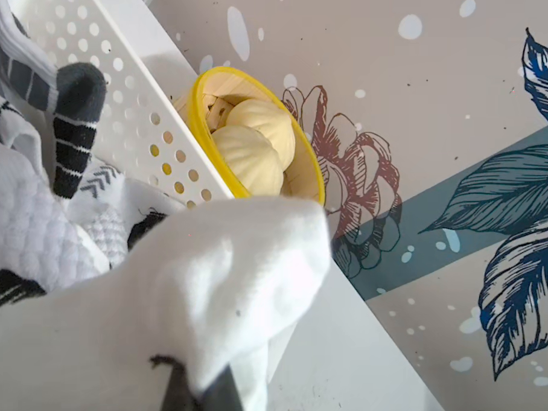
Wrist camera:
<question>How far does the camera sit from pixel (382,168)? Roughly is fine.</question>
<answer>20 inches.</answer>
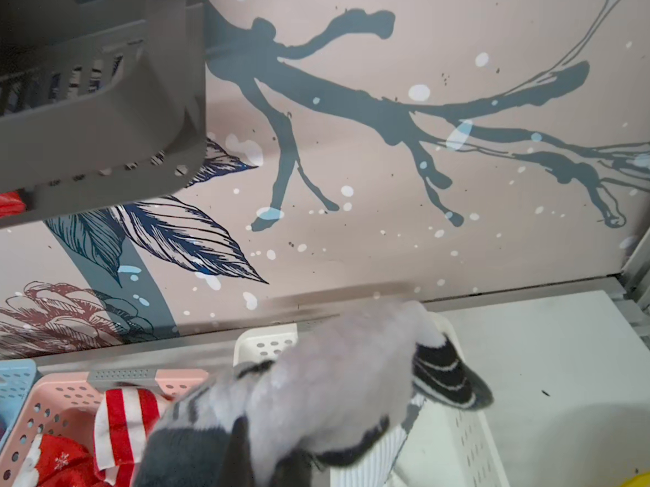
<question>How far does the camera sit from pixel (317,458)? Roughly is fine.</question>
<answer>3 inches.</answer>
